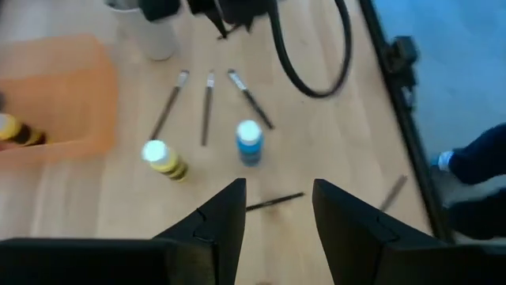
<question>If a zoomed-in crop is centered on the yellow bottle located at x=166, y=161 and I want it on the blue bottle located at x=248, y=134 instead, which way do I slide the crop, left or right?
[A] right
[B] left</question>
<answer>A</answer>
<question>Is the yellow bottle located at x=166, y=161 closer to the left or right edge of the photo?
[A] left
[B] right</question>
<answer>A</answer>
